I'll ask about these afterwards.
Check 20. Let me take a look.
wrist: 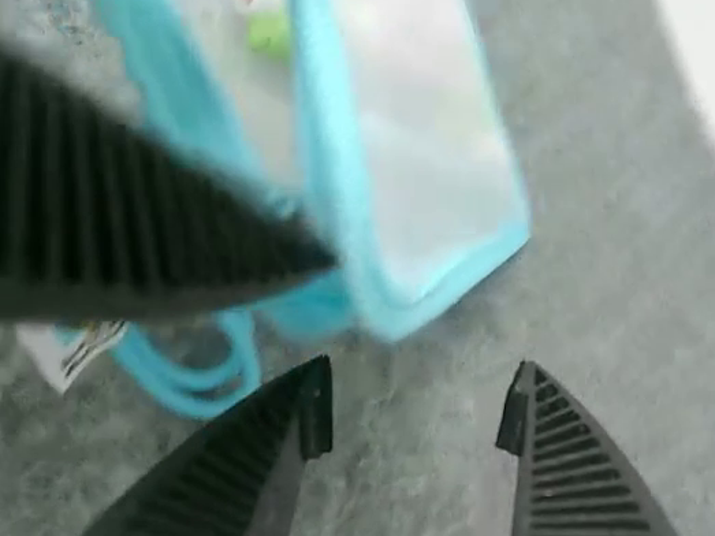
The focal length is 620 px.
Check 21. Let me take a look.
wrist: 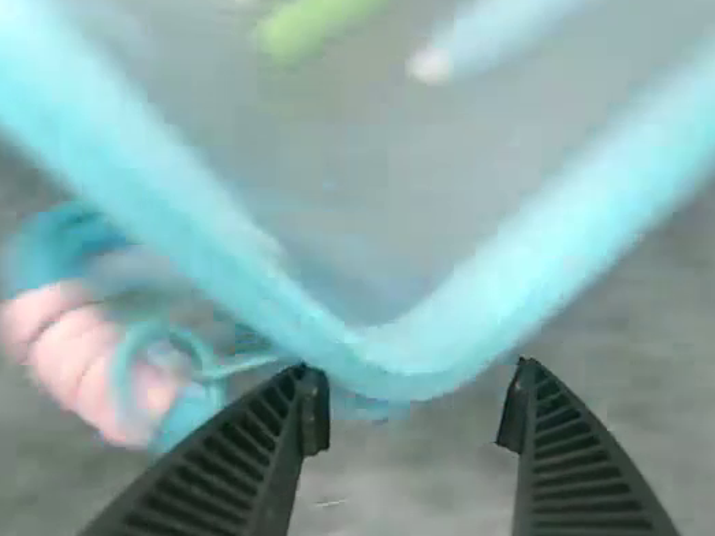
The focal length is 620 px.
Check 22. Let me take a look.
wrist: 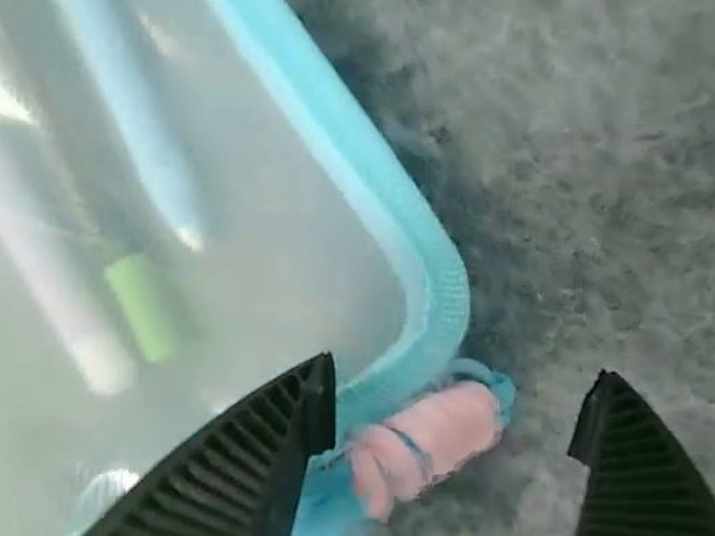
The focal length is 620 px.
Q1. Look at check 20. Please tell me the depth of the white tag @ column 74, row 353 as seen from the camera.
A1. Its depth is about 19.9 cm.

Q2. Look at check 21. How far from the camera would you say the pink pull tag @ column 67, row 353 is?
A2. Looks like 14.3 cm.

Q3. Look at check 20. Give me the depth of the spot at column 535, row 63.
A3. It's roughly 33.9 cm from the lens.

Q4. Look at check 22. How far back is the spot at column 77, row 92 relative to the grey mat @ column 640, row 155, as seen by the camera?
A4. Roughly 4.5 cm.

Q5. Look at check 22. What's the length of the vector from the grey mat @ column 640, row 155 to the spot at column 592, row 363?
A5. Around 5.6 cm, point to point.

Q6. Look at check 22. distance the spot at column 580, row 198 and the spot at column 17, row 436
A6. 21.1 cm or so.

